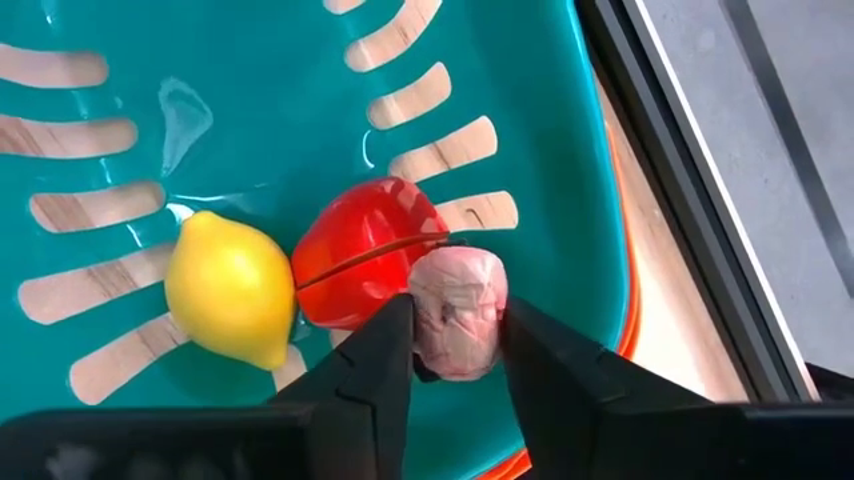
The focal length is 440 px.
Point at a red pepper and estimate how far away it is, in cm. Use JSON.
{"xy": [363, 251], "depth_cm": 14.7}
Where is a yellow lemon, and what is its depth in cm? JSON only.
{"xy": [230, 288], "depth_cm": 14.9}
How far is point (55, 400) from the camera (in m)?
0.170
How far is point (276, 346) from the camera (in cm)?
16.5
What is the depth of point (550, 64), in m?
0.111
